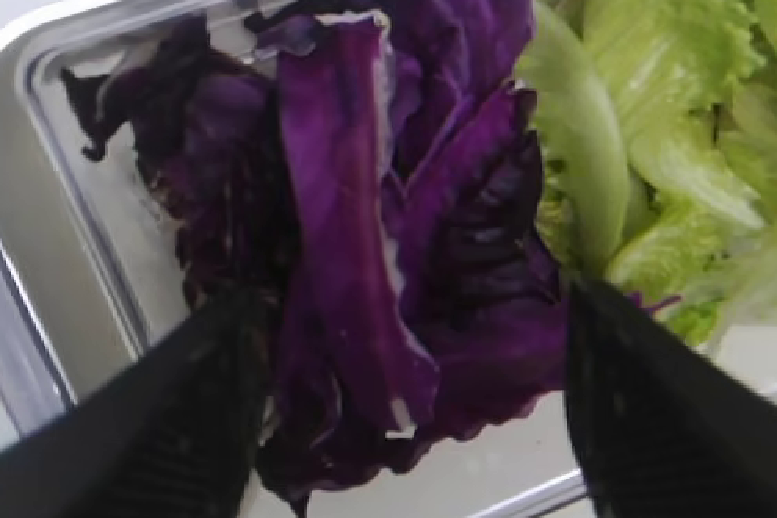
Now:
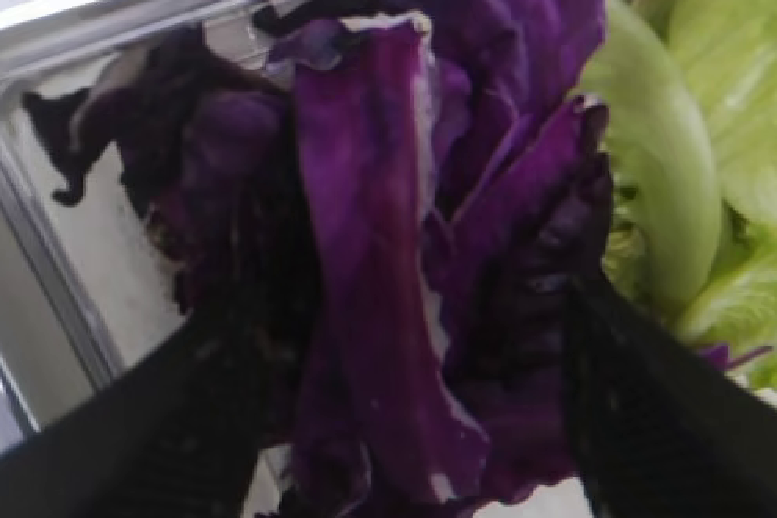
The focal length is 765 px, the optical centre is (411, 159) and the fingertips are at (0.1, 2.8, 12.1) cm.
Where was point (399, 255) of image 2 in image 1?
[361, 202]
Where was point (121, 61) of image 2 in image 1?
[137, 49]
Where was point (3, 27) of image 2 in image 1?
[47, 17]
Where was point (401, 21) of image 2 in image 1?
[364, 17]
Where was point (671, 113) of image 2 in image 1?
[585, 94]
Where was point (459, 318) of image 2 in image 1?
[413, 265]
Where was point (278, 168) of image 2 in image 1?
[264, 140]
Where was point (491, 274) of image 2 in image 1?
[440, 230]
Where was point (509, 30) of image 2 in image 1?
[452, 25]
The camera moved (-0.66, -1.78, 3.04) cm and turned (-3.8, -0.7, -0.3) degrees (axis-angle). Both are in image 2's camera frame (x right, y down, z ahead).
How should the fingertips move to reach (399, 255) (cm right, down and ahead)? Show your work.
Match in image 1: (361, 202)
Lens distortion: small
With the camera's turn undone = (361, 202) rotated by (3.8, 0.7, 0.3) degrees = (370, 151)
Disparity in y = 151 - 255 = -104 px
Pixels from centre = 151 - 159 = -8 px
Depth = (focal length · move down - pixels from centre · move ahead) / disparity = (765 · (-1.78) - (-8) · 3.04) / (-104) = (-1361.7 - (-24.32)) / (-104) = -1337.38 / (-104) = 12.9 cm
Right of the camera = (x - centre x) · depth / focal length = (399 - 411) · 12.9 / 765 = -0.2 cm
Down from the camera = (y - centre y) · depth / focal length = (255 - 159) · 12.9 / 765 = 1.6 cm
From the fingertips = (right, down, depth) - fingertips = (-0.2, 1.6, 12.9) - (0.1, 2.8, 12.1) = (-0.3, -1.2, 0.8) cm
If I closed now, would that point be between the fingertips? maybe
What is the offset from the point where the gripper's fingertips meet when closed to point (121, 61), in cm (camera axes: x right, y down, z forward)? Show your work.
Match in image 1: (137, 49)
Lens distortion: small
With the camera's turn undone = (137, 49) rotated by (3.8, 0.7, 0.3) degrees = (145, -4)
Disparity in y = -4 - 61 = -65 px
Pixels from centre = -4 - 159 = -163 px
Depth = (focal length · move down - pixels from centre · move ahead) / disparity = (765 · (-1.78) - (-163) · 3.04) / (-65) = (-1361.7 - (-495.52)) / (-65) = -866.18 / (-65) = 13.3 cm
Right of the camera = (x - centre x) · depth / focal length = (121 - 411) · 13.3 / 765 = -5.0 cm
Down from the camera = (y - centre y) · depth / focal length = (61 - 159) · 13.3 / 765 = -1.7 cm
From the fingertips = (right, down, depth) - fingertips = (-5.0, -1.7, 13.3) - (0.1, 2.8, 12.1) = (-5.1, -4.5, 1.2) cm
If I closed now, would that point be between the fingertips? no
